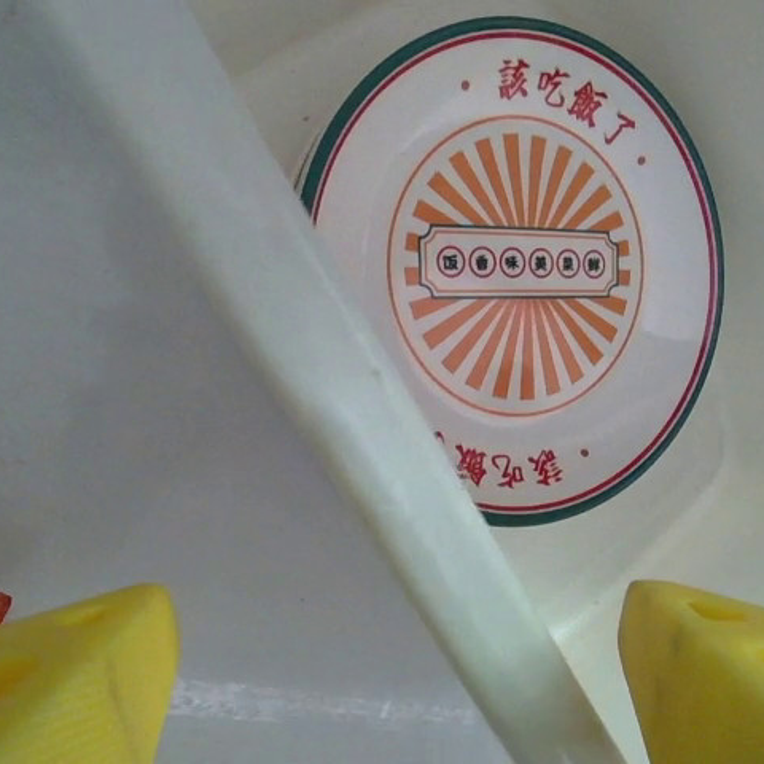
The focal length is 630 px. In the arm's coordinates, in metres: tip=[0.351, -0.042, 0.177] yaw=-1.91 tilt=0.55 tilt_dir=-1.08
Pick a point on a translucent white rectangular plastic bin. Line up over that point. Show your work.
Translucent white rectangular plastic bin: at (85, 441)
Spot straight below the gripper: (398, 614)
Error right in the picture ≈ -0.053 m
Error up in the picture ≈ 0.009 m
Picture right, in the arm's axes = (cos(yaw), sin(yaw)) = (cos(-1.91), sin(-1.91)) = (-0.333, -0.943)
Picture up, in the arm's axes = (-sin(yaw), cos(yaw)) = (0.943, -0.333)
Move = error right · picture right + error up · picture up = -0.053 · (-0.333, -0.943) + 0.009 · (0.943, -0.333) = (0.026, 0.047) m
Target = tip + move = (0.351, -0.042) + (0.026, 0.047) = (0.377, 0.005) m
Distance to move = √(0.026² + 0.047²) = 0.054 m
Lined up before moving (within 0.02 m)? 0.054 ≥ 0.02, so no
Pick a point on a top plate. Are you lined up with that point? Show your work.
Top plate: at (508, 198)
Spot straight below the gripper: (398, 614)
Error right in the picture ≈ 0.096 m
Error up in the picture ≈ 0.095 m
Picture right, in the arm's axes = (cos(yaw), sin(yaw)) = (cos(-1.91), sin(-1.91)) = (-0.333, -0.943)
Picture up, in the arm's axes = (-sin(yaw), cos(yaw)) = (0.943, -0.333)
Move = error right · picture right + error up · picture up = 0.096 · (-0.333, -0.943) + 0.095 · (0.943, -0.333) = (0.058, -0.122) m
Target = tip + move = (0.351, -0.042) + (0.058, -0.122) = (0.409, -0.164) m
Distance to move = √(0.058² + (-0.122)²) = 0.135 m
Lined up (within 0.02 m)? 0.135 ≥ 0.02, so no
